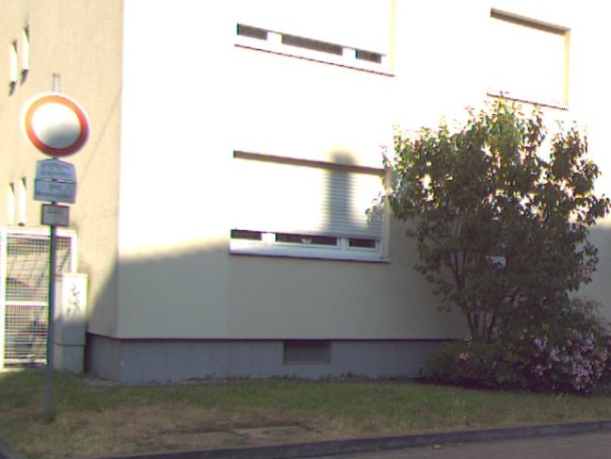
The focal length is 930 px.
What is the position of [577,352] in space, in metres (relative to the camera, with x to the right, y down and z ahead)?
(3.69, 1.58, 12.28)

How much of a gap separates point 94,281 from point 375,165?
4.28 m

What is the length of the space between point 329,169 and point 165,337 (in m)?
3.39

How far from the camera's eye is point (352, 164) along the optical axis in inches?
566

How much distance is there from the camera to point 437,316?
14.7m

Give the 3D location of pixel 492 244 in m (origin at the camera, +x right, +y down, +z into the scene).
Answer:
(2.52, 0.18, 12.46)

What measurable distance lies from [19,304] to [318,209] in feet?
14.8

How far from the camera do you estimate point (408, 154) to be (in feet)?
43.6

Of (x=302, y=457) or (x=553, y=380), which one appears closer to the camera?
(x=302, y=457)

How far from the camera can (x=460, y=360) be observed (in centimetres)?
1304

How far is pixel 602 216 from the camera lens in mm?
16212

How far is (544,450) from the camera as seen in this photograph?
8613 millimetres

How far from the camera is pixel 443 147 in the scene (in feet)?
42.6

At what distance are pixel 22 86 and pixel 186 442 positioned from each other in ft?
42.2

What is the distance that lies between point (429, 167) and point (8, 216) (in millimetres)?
10705

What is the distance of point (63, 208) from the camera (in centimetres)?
1594

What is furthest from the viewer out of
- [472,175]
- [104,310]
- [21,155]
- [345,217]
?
[21,155]

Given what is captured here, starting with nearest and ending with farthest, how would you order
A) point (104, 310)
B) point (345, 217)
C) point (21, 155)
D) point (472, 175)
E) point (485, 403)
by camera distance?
point (485, 403) < point (472, 175) < point (104, 310) < point (345, 217) < point (21, 155)

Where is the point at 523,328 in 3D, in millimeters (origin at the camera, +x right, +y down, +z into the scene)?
(2967, 1281, 12485)

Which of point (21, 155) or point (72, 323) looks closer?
point (72, 323)

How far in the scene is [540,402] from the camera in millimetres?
11063

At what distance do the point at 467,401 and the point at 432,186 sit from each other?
3.14 metres

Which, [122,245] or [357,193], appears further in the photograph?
[357,193]
